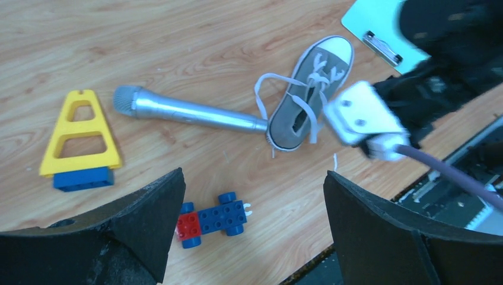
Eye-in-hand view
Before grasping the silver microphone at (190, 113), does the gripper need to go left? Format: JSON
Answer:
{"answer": true}
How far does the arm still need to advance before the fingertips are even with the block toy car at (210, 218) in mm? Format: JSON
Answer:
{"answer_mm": 60}
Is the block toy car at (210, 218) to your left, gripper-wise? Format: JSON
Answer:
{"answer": true}
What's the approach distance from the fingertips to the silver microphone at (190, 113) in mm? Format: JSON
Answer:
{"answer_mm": 201}
